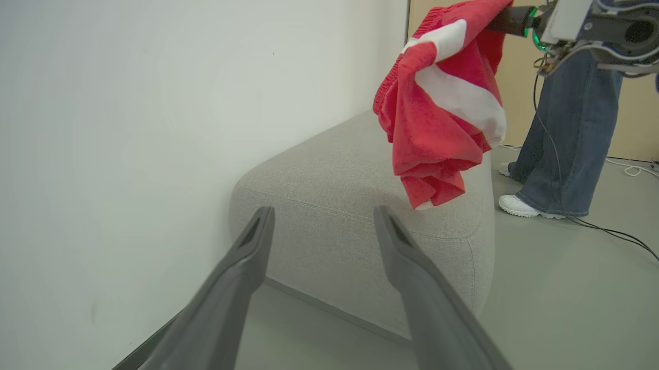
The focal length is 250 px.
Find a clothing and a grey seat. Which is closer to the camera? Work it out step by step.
Clothing: pixel (577, 107), depth ≈ 69.1 cm
Grey seat: pixel (323, 183), depth ≈ 49.6 cm
Compare the depths: 49.6 < 69.1
Closer: grey seat
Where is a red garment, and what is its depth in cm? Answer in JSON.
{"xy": [438, 108], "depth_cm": 23.9}
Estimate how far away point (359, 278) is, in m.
0.440
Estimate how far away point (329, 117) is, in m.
0.980
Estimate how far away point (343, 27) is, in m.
0.921
